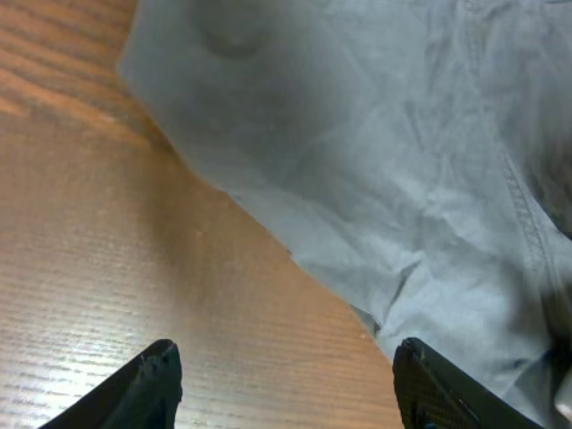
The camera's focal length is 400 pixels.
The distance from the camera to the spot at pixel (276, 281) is 23.6 cm.
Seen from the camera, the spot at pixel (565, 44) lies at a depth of 30.9 cm.
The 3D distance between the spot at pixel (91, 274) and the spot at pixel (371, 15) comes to 22.8 cm.
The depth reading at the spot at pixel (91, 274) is 20.6 cm.
